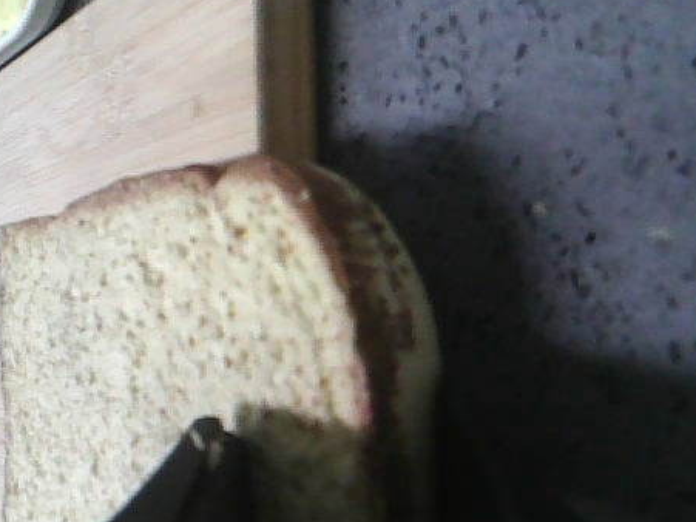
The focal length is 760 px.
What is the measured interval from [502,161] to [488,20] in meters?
0.025

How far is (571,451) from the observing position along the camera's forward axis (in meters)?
0.120

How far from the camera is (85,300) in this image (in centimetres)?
17.0

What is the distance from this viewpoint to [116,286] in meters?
0.158

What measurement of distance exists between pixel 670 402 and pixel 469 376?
35mm

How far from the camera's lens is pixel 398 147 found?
0.149m

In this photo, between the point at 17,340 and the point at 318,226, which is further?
the point at 17,340

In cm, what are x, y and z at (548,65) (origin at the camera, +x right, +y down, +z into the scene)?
(3.3, -3.2, 12.6)

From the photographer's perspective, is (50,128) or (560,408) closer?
(560,408)

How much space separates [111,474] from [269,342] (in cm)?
6.8

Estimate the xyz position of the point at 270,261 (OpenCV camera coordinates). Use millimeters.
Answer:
(-11, 0, 112)

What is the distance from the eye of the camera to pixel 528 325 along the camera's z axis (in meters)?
0.127

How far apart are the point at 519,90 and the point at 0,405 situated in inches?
8.22

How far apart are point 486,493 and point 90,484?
10.9 centimetres

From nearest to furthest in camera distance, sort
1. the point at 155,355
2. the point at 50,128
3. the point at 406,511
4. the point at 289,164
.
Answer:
1. the point at 406,511
2. the point at 289,164
3. the point at 155,355
4. the point at 50,128

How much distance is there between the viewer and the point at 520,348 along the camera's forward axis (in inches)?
5.01

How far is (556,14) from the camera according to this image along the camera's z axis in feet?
0.412

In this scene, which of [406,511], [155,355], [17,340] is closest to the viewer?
[406,511]

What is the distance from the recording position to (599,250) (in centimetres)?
11.8

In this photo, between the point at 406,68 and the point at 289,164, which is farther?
the point at 406,68

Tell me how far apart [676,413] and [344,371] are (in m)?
0.048

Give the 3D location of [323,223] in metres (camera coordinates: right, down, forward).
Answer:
(-0.003, -0.005, 0.107)

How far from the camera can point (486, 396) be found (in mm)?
132
